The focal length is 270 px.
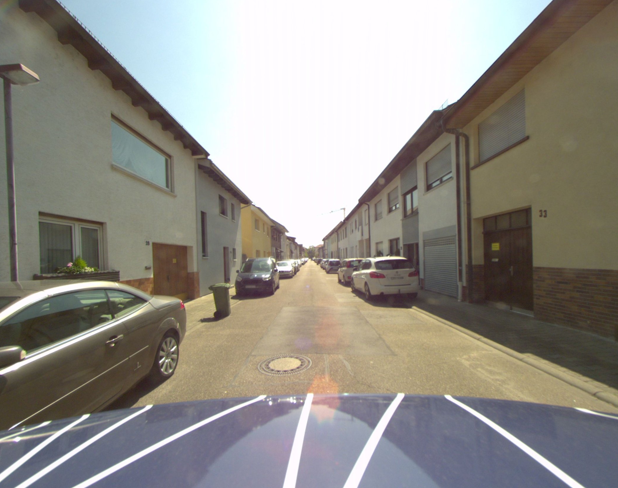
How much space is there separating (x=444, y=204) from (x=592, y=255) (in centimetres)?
530

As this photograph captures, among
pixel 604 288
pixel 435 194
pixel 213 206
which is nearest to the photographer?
pixel 604 288

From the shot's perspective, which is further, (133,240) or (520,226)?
(520,226)

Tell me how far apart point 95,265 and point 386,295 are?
7.99 m

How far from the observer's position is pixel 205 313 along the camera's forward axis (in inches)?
344

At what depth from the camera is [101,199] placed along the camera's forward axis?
638 centimetres

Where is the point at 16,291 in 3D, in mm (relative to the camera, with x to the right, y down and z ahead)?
(-4819, 784, 4413)

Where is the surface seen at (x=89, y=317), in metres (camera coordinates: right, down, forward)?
(-2.58, 0.87, 3.13)

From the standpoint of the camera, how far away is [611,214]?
4.32 m

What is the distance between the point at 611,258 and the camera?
14.1ft

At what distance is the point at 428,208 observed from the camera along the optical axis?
10972 millimetres

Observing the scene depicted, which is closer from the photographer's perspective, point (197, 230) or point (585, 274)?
point (585, 274)

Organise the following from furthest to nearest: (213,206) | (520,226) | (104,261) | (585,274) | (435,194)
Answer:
(213,206) > (435,194) > (520,226) > (104,261) > (585,274)

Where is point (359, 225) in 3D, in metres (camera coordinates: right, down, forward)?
(5.08, -1.77, 27.18)

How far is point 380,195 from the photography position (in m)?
18.3

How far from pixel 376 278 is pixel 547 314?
441 cm

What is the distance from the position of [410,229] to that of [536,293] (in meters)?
7.41

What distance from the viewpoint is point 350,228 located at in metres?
32.9

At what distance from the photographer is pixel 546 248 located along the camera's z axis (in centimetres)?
551

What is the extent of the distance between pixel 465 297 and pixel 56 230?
10.6 meters

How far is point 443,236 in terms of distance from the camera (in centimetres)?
977

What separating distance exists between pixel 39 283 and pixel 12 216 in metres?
1.30

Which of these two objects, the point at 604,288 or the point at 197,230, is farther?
the point at 197,230
